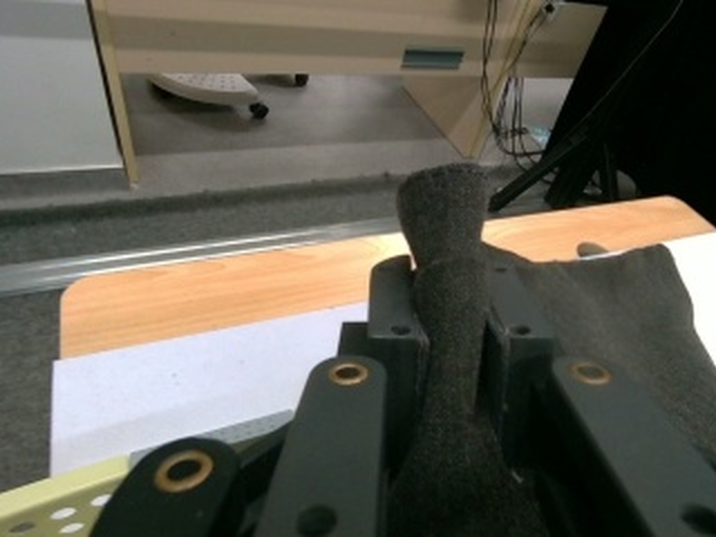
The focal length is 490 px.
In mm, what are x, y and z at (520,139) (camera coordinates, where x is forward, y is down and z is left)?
(1940, -525, -662)

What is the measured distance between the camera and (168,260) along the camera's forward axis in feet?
4.076

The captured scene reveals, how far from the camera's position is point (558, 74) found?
5.553 feet

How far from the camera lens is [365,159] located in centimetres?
170.1

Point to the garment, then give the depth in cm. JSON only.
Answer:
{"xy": [450, 336], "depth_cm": 8.7}

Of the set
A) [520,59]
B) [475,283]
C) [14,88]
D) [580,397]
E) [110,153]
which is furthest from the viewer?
[520,59]

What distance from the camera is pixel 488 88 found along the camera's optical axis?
163.1 centimetres

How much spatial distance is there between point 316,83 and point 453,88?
0.581m

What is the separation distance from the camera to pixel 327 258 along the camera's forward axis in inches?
19.26

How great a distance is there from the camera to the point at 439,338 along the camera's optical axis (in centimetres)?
8.7

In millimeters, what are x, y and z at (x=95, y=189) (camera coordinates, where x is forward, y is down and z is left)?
(1359, -216, 712)

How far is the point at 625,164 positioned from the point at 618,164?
2.5cm

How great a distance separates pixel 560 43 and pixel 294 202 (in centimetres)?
104.8

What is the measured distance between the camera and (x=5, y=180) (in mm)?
1261

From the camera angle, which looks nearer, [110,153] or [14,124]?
[14,124]

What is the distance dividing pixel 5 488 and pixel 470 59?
1571 mm

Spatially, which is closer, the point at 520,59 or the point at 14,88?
the point at 14,88

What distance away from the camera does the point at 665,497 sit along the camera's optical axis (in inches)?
1.93
